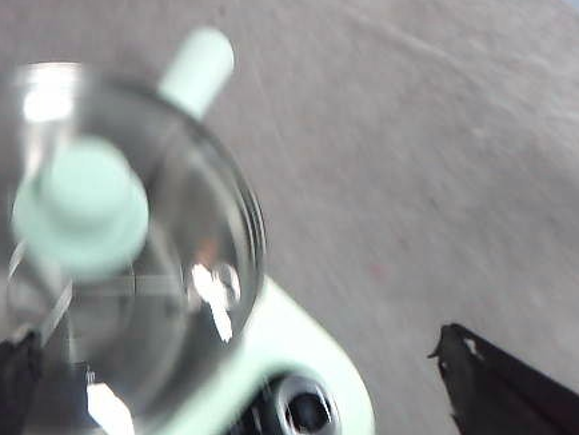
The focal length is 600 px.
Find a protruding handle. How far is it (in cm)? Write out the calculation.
Pixel: (199, 70)
Opposite edges: (177, 55), (223, 84)
Size in the image = √((223 - 177)² + (84 - 55)²) = 54 px
Real size ≈ 3.0 cm
Depth = focal length × real size / size in the image = 600 × 3.0 / 54 = 33.3 cm
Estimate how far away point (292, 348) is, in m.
0.34
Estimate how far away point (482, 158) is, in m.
0.54
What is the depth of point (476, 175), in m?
0.53
